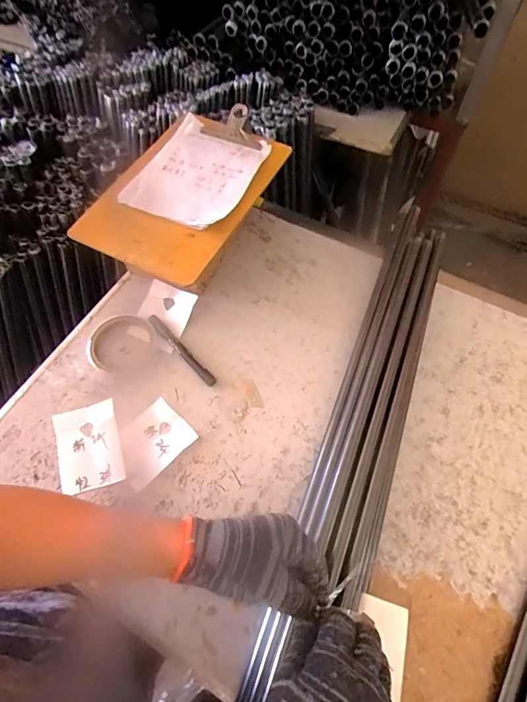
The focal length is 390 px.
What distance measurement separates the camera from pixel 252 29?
0.745m

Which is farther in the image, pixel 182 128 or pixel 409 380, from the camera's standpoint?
pixel 182 128

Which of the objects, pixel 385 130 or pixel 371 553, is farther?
pixel 385 130

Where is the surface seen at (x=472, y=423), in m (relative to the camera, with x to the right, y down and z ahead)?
(0.267, 0.092, 0.495)

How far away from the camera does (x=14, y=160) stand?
30.22 inches

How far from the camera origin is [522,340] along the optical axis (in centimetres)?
54.6

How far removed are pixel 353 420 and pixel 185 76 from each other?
2.517ft

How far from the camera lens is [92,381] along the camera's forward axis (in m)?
0.524

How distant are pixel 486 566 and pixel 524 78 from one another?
1.653 meters

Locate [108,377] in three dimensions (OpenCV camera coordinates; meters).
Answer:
(-0.210, 0.035, 0.525)

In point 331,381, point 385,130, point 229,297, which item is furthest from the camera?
point 385,130

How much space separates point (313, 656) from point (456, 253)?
1.627 metres

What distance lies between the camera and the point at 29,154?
792mm

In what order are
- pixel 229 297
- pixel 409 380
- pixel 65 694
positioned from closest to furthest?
pixel 65 694 < pixel 409 380 < pixel 229 297

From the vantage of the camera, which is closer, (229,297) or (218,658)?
(218,658)

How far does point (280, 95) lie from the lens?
73.1 centimetres

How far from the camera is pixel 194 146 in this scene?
1.884ft

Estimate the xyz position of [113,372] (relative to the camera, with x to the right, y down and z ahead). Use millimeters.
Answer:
(-205, 29, 527)

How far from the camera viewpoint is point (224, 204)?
1.687ft

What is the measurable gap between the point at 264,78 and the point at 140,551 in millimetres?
801

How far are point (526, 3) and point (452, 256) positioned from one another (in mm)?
781

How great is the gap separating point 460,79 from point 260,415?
77.2cm

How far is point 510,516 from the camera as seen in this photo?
0.445 meters
